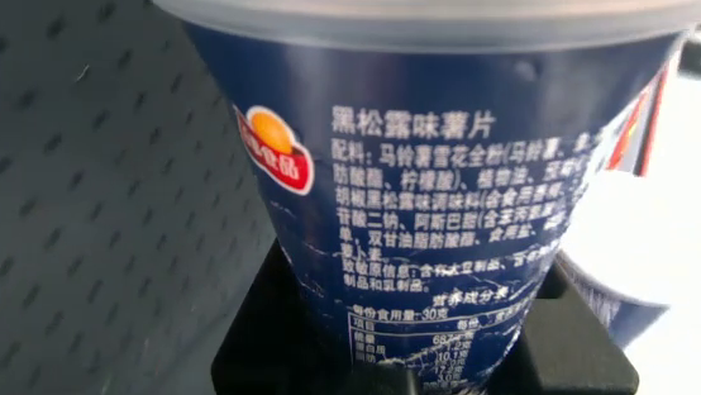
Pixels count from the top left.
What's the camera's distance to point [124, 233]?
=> 0.256 m
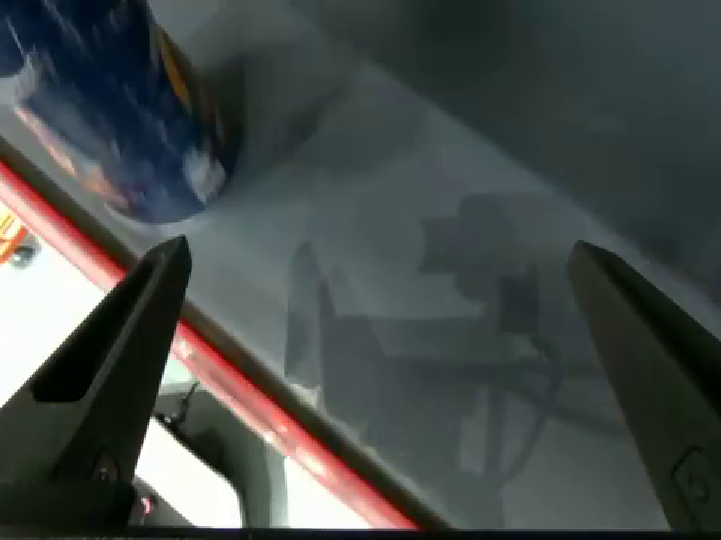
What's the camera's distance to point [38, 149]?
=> 0.232 m
